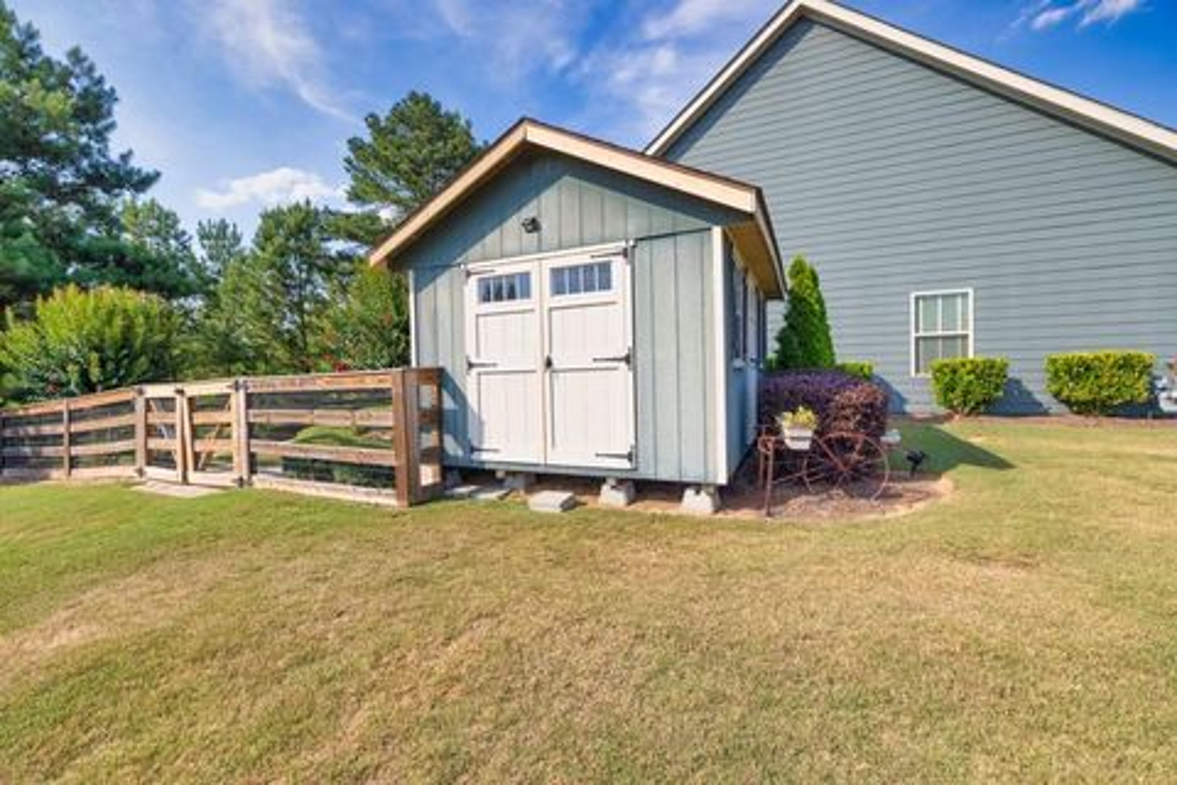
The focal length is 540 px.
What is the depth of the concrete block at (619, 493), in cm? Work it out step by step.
Edges: (599, 493), (635, 493)
Actual size ≈ 34.0 cm
Size in the image = 635 − 599 = 36 px
Depth = focal length × actual size / size in the image = 540 × 34.0 / 36 = 510.0 cm
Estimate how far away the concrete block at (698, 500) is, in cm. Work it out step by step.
Edges: (680, 500), (721, 500)
Actual size ≈ 35.7 cm
Size in the image = 721 − 680 = 41 px
Depth = focal length × actual size / size in the image = 540 × 35.7 / 41 = 470.2 cm
